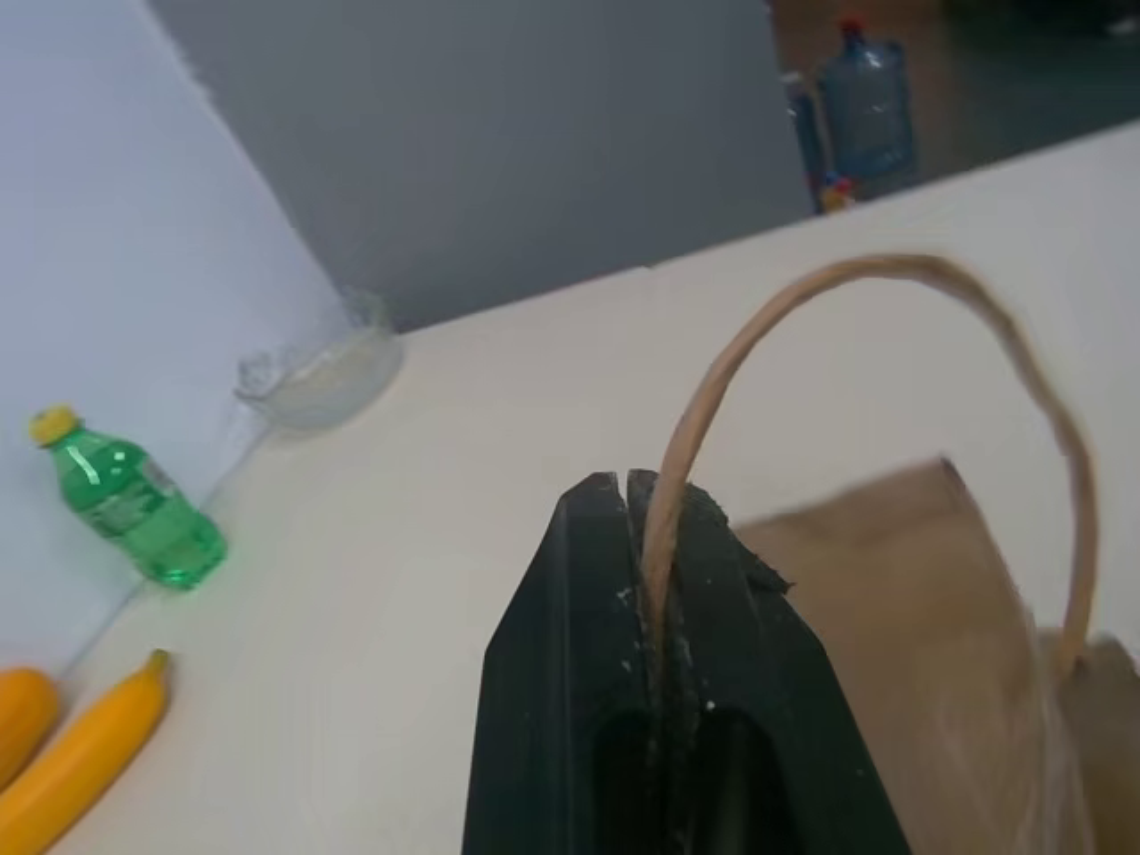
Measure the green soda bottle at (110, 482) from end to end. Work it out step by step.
Real span ≈ 16.0 cm
Edge pixels: (41, 413), (203, 576)
Span in the image = √((203 - 41)² + (576 - 413)²) = 230 px
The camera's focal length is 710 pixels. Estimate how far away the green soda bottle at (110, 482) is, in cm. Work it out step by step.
Depth = focal length × real span / span in the image = 710 × 16.0 / 230 = 49.4 cm
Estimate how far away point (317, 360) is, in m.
0.75
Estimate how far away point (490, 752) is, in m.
0.06
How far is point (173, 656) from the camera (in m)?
0.48
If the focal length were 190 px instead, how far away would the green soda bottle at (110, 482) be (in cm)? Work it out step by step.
Depth = focal length × real span / span in the image = 190 × 16.0 / 230 = 13.2 cm
